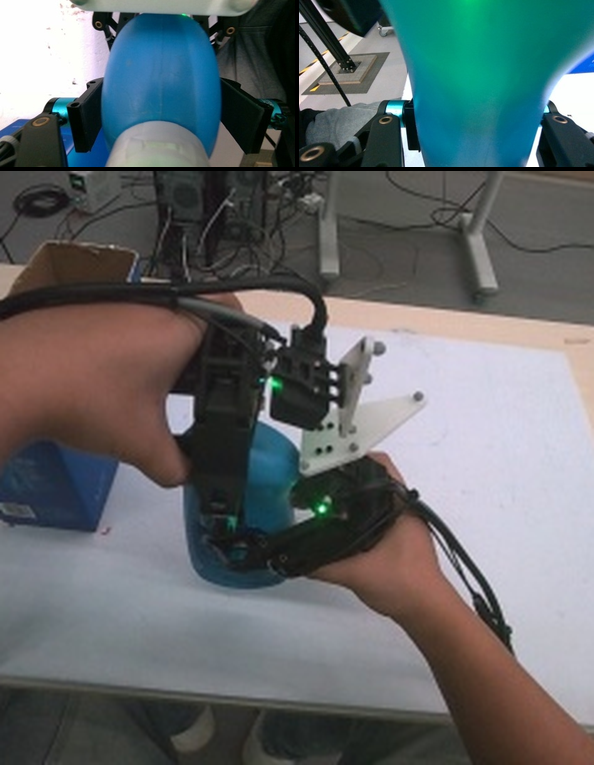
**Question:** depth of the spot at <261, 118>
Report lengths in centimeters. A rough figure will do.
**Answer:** 7

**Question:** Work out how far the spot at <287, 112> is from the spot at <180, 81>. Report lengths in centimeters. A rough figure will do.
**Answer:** 6

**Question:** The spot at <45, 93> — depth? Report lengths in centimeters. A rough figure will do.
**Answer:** 29

